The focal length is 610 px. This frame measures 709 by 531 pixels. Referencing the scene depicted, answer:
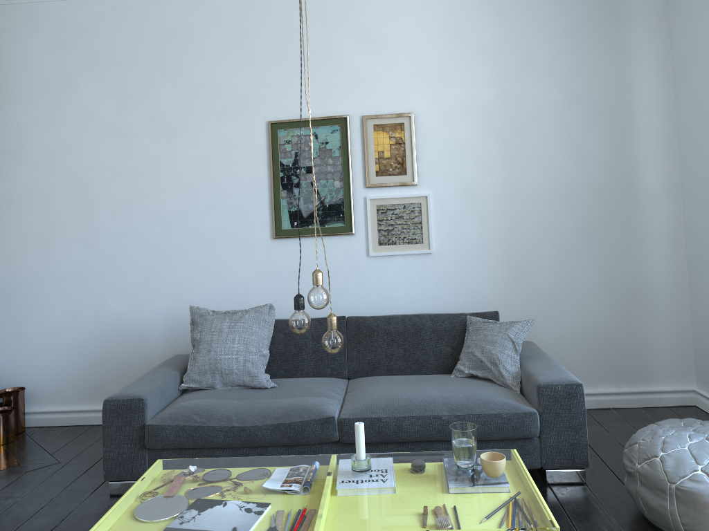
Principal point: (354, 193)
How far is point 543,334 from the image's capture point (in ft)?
13.3

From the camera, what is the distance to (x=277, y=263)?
13.7ft

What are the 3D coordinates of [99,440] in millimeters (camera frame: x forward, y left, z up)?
(3868, 1619, -1570)

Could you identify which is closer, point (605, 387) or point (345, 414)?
point (345, 414)

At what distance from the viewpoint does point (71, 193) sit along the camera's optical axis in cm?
428

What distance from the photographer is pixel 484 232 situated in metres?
4.11

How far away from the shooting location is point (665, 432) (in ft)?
8.30

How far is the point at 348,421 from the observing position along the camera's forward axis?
9.64 ft

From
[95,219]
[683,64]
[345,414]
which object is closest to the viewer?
[345,414]

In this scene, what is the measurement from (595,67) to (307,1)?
6.65ft

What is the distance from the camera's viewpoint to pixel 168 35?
4295mm

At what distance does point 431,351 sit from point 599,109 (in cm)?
198

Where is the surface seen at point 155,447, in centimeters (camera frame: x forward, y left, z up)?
(299, 98, -125)

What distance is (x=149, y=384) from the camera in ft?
10.6

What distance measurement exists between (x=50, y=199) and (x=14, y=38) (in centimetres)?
119

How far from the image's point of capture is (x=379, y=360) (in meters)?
3.67

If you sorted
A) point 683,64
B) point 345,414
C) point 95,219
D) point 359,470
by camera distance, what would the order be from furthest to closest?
point 95,219, point 683,64, point 345,414, point 359,470

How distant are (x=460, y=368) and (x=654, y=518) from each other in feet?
4.14

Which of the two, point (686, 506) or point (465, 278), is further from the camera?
point (465, 278)

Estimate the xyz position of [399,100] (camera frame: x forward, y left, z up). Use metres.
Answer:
(4.19, -0.31, 0.63)

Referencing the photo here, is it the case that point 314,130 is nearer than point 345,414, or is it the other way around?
point 345,414

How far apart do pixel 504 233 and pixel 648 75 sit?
4.73ft

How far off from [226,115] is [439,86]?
4.87 ft
